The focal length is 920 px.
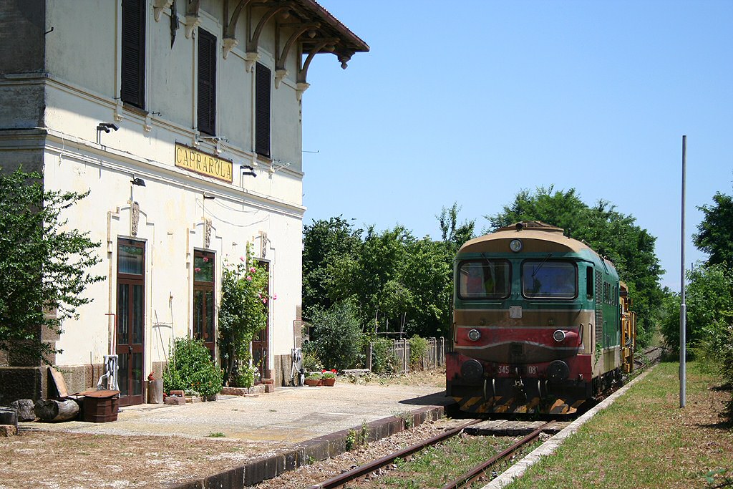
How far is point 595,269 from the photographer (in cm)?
1802

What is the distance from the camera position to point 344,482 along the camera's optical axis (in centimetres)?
1030

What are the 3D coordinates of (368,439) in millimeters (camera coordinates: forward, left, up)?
(13398, -26, -2848)

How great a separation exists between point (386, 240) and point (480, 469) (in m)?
23.9

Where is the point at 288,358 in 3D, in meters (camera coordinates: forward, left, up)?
(22.67, 1.93, -2.81)

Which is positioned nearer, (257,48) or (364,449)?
(364,449)

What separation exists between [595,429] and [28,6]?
425 inches

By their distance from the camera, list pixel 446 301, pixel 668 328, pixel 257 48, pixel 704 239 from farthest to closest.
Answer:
pixel 704 239, pixel 668 328, pixel 446 301, pixel 257 48

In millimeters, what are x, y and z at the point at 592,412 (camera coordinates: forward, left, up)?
(16797, -4126, -3060)

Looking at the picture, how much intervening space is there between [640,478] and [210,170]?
11.8 m

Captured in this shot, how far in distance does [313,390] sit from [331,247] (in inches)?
898

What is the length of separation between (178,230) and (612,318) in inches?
398

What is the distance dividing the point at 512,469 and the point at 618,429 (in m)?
4.13

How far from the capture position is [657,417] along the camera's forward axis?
15.8 meters

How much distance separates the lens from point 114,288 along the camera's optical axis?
1561 centimetres

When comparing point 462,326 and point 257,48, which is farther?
point 257,48

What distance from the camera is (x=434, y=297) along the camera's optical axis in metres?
36.3

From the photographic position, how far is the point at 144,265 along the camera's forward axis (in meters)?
16.7

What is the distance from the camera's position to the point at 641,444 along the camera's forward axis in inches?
487

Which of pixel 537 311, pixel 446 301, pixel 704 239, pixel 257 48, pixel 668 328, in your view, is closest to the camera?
pixel 537 311

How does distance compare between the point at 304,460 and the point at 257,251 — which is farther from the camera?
the point at 257,251

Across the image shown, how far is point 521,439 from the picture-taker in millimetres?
14125

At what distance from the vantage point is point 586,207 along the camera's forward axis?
71.5 metres
